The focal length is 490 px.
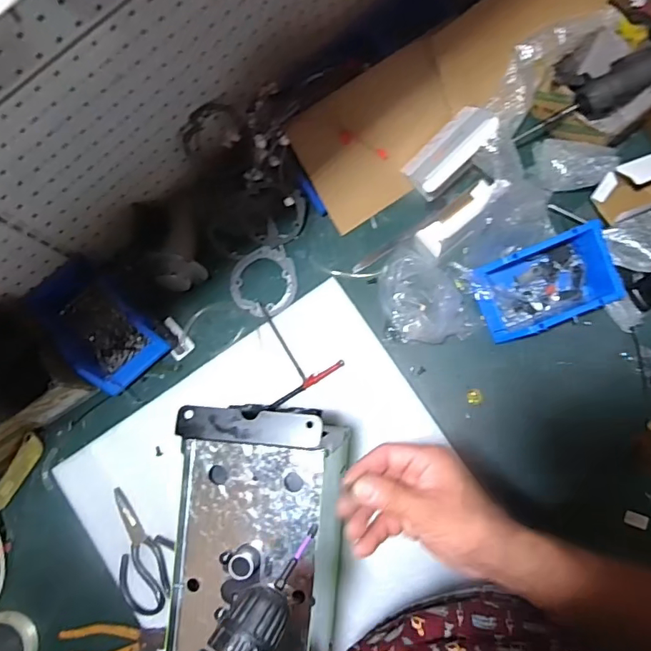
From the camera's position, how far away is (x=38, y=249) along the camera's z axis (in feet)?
2.351

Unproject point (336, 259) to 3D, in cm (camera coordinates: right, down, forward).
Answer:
(2.2, -10.2, 78.6)

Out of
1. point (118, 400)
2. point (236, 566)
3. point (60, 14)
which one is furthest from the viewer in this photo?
point (118, 400)

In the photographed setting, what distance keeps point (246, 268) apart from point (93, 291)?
23.7 cm

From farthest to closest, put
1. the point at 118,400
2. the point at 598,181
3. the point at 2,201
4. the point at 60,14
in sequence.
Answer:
the point at 118,400 > the point at 598,181 > the point at 2,201 > the point at 60,14

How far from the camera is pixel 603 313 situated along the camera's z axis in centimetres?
71.4

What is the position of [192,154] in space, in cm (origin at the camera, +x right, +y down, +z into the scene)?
(-19.6, -25.2, 77.7)

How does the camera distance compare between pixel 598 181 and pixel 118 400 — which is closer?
pixel 598 181

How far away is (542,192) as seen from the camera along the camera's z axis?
72.7cm

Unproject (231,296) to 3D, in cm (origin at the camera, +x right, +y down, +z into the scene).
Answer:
(-14.6, -4.1, 80.2)

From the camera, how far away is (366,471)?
14.78 inches

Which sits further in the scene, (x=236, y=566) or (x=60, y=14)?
(x=60, y=14)

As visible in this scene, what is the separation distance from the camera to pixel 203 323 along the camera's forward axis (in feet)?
2.621

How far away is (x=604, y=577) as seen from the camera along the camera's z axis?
1.177ft

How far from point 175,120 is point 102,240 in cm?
21.2

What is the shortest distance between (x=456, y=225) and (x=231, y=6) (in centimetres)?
38.5

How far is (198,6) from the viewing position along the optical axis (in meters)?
0.598

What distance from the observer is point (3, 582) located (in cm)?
73.9

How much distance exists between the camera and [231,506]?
47.6 cm

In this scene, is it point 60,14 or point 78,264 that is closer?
point 60,14

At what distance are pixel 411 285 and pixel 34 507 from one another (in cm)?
66.2

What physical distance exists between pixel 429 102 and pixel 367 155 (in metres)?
0.114

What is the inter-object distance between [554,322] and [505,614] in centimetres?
40.8
